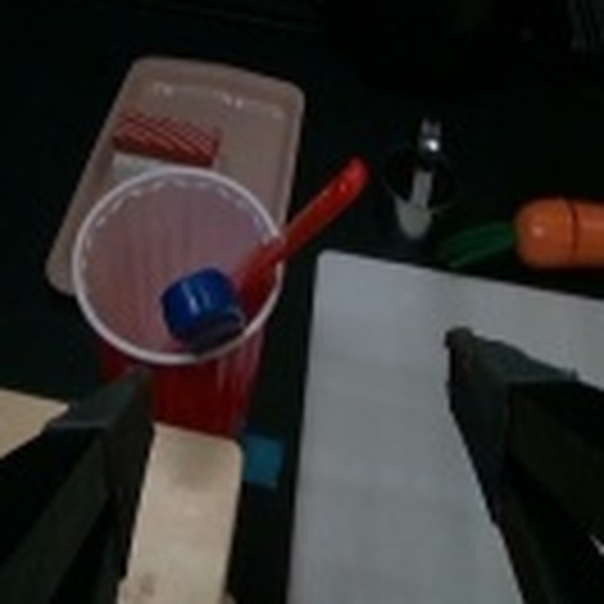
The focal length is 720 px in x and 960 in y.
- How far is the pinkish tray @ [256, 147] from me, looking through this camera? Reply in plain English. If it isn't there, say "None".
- In this image, the depth of the pinkish tray @ [256, 147] is roughly 51.6 centimetres.
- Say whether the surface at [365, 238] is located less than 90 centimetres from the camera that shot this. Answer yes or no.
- Yes
